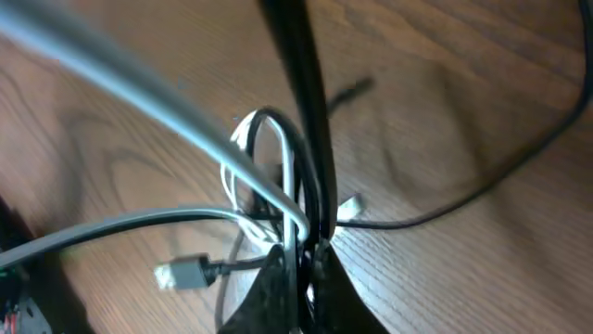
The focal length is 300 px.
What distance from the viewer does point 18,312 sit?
333 mm

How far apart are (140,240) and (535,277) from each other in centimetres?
31.1

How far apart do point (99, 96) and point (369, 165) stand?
0.306 m

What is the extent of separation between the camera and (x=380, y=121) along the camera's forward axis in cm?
20.0

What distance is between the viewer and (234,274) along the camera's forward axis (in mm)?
244

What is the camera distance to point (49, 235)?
0.360m

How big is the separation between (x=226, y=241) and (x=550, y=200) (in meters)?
0.218

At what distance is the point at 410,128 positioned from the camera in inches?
7.54

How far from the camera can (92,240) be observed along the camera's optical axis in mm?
327

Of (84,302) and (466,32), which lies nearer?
(466,32)

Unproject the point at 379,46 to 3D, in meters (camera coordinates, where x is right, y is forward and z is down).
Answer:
(0.058, 0.203, -0.080)

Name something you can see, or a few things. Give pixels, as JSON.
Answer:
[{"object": "small grey plug", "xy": [177, 273]}]

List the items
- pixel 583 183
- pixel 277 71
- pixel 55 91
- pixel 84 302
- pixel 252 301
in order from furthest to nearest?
pixel 55 91, pixel 84 302, pixel 277 71, pixel 583 183, pixel 252 301

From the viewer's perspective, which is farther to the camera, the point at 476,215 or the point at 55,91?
the point at 55,91

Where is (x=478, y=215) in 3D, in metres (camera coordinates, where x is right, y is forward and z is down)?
(0.107, 0.174, 0.029)

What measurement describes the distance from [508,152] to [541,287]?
74 mm

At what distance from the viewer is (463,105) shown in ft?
0.590

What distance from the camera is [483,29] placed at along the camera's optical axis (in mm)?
177
